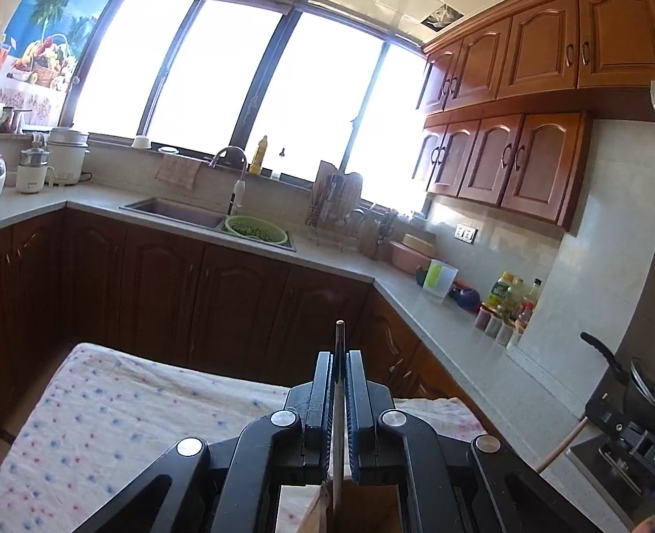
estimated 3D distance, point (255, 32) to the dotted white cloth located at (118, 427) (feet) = 7
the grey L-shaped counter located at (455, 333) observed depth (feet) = 3
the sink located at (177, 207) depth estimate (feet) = 5
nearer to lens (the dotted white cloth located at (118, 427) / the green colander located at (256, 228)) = dotted white cloth
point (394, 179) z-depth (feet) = 6
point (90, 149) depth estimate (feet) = 4
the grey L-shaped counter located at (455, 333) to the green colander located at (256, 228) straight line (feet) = 3
